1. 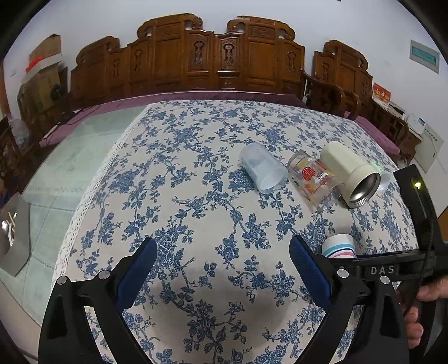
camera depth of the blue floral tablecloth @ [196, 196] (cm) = 28.7
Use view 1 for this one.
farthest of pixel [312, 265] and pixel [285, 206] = pixel [285, 206]
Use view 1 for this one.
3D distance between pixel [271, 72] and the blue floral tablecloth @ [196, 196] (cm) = 125.3
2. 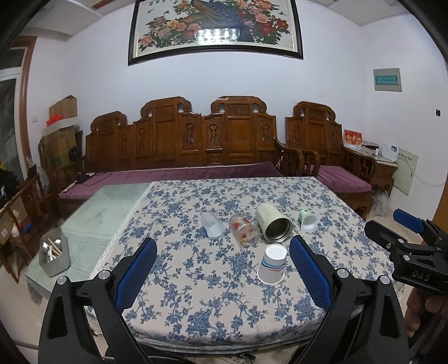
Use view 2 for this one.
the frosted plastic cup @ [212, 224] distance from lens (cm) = 53.2
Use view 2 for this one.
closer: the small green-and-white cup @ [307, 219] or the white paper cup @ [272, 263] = white paper cup
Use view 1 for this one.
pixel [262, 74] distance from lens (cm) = 106.5
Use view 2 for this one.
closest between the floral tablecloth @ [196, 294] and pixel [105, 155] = floral tablecloth @ [196, 294]
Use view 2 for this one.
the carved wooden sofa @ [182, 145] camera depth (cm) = 155.6
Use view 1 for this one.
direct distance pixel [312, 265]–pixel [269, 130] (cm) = 44.4
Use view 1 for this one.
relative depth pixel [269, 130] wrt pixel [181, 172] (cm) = 13.5
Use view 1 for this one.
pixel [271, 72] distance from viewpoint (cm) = 105.2
